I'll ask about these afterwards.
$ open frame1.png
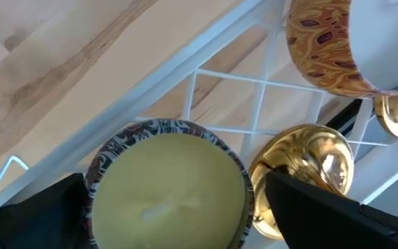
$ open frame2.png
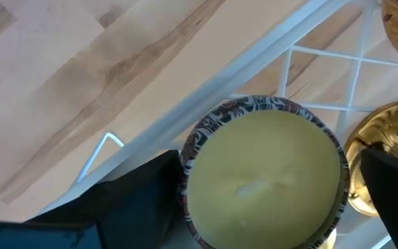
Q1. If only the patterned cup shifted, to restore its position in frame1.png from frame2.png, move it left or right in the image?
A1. left

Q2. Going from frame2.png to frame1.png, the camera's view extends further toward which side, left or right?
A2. right

